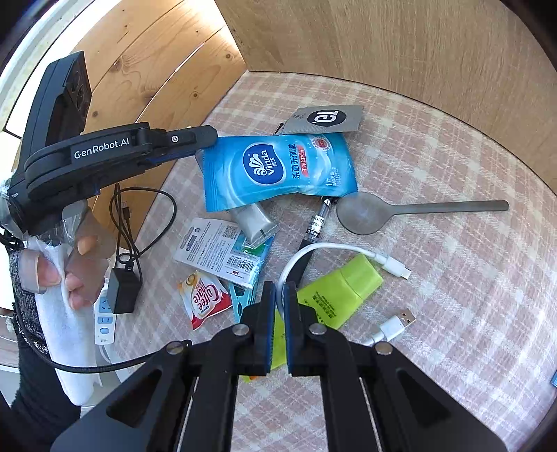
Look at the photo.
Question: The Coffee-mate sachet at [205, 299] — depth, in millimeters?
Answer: Depth: 198 mm.

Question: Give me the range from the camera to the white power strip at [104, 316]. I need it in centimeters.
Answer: I'd say 25.3 cm.

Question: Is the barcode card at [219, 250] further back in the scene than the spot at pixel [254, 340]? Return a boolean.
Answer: true

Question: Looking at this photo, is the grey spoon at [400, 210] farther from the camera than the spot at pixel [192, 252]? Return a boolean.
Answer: false

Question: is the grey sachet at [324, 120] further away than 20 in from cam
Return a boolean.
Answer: false

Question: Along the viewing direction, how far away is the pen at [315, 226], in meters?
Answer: About 0.168 m.

